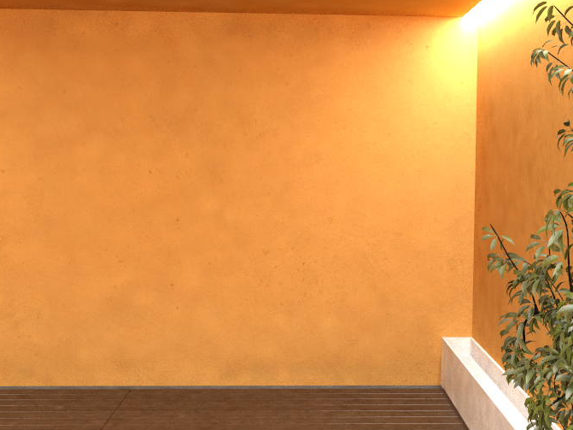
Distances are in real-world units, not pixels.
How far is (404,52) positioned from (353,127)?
28.8 inches

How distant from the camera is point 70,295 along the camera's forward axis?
6.21 metres

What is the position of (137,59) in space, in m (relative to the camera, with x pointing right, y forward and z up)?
(-1.18, 6.06, 1.23)

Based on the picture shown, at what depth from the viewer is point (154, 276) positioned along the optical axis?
20.3ft

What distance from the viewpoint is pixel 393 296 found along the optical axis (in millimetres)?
6161

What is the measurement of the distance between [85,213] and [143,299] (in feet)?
2.73

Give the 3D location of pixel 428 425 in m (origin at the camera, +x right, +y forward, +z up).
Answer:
(0.98, 5.24, -1.46)

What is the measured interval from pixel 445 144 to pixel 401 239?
33.6 inches

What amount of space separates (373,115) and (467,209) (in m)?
1.08

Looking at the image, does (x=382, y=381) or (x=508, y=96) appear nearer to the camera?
(x=508, y=96)

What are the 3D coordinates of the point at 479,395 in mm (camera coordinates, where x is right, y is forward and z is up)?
(1250, 4869, -1167)

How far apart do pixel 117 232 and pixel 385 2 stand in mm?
2762

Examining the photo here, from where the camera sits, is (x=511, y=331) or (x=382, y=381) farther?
(x=382, y=381)

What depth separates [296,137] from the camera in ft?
19.9

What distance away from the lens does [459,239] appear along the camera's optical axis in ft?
20.1

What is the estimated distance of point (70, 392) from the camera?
6.04 metres

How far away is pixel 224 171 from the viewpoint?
20.0ft

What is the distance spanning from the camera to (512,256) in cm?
343

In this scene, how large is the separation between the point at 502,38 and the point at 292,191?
2016 millimetres

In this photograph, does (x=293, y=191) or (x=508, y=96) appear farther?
(x=293, y=191)

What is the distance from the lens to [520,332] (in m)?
3.31
